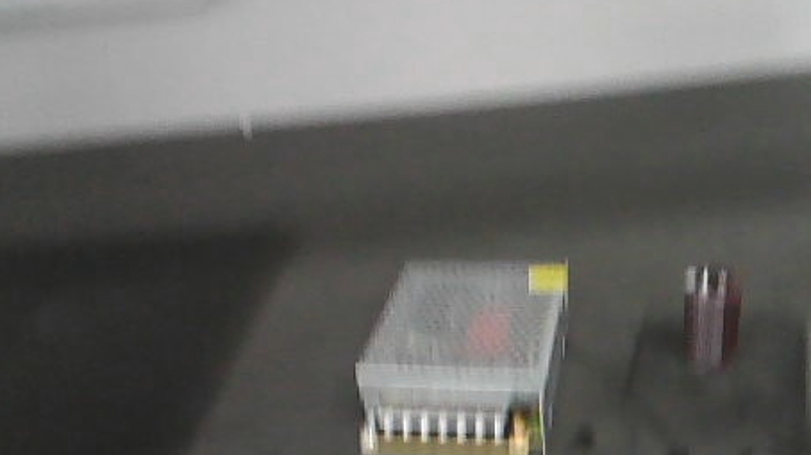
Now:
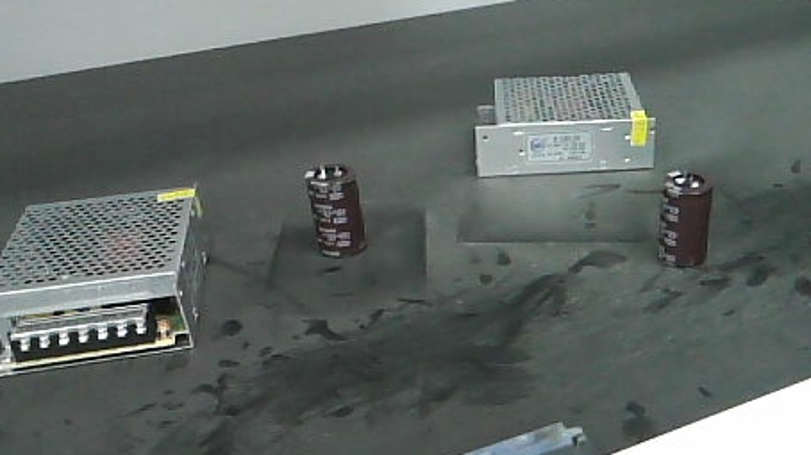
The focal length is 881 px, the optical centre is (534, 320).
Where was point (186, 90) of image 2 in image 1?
[559, 133]
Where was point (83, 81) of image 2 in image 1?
[465, 112]
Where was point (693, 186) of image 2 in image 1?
out of view
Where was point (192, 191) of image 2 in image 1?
[563, 272]
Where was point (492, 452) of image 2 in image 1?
moved
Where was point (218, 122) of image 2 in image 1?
[588, 175]
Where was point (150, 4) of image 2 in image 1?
[539, 41]
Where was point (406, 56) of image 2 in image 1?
[791, 115]
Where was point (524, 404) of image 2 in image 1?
out of view
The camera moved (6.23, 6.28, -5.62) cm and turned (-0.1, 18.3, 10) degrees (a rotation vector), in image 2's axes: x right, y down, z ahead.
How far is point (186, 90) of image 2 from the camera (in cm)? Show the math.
Same point in image 1: (559, 133)
Lens distortion: small
Corrected for the turn = (559, 133) rotated by (0.1, -18.3, -10) degrees = (236, 146)
Parallax in y = 146 - 90 = 56 px
Pixels from centre = 146 - 320 = -174 px
Depth = (focal length × move down - pixels from centre × move ahead) / parallax = (881 × 6.28 - (-174) × (-5.62)) / 56 = (5532.68 - 977.88) / 56 = 4554.8 / 56 = 81.3 cm
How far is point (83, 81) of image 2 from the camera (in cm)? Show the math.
Same point in image 1: (465, 112)
Lens distortion: small
Corrected for the turn = (465, 112) rotated by (0.1, -18.3, -10) degrees = (125, 135)
Parallax in y = 135 - 81 = 54 px
Pixels from centre = 135 - 320 = -185 px
Depth = (focal length × move down - pixels from centre × move ahead) / parallax = (881 × 6.28 - (-185) × (-5.62)) / 54 = (5532.68 - 1039.7) / 54 = 4492.98 / 54 = 83.2 cm
